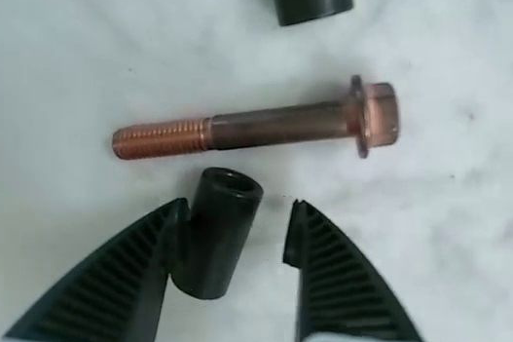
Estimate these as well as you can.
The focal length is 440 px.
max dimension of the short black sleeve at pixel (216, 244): 4 centimeters
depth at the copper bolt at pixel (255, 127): 12 centimeters
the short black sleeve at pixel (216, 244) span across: 2 centimeters
